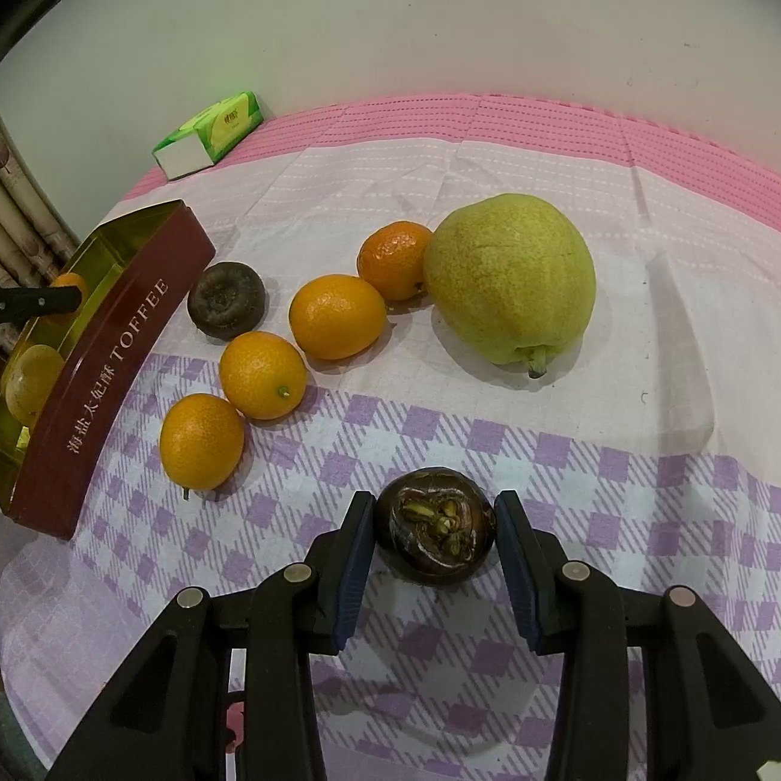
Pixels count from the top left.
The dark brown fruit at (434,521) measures 0.037 m across.
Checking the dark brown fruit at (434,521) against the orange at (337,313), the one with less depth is the dark brown fruit.
